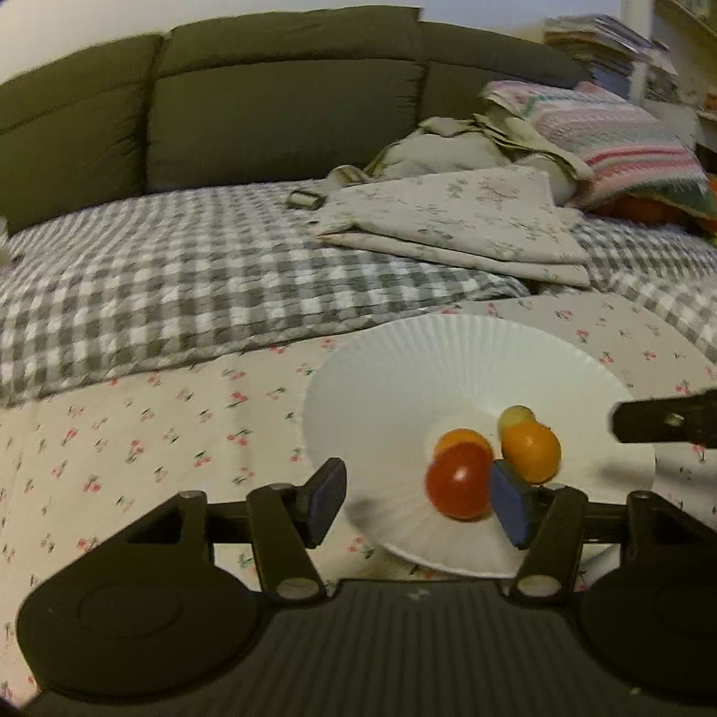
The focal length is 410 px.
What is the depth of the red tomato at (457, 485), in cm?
20.8
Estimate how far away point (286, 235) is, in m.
0.406
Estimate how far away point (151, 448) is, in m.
0.235
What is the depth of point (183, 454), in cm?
23.5
